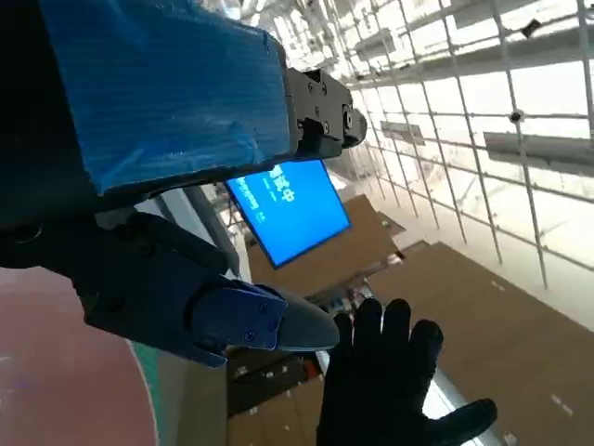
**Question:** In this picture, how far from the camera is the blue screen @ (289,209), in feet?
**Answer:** Depth: 4.4 ft.

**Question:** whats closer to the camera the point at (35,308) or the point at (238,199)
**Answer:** The point at (35,308) is the nearer one.

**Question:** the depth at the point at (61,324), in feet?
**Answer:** 1.0 ft, roughly.

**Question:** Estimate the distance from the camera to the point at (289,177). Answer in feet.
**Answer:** About 4.3 ft from the camera.

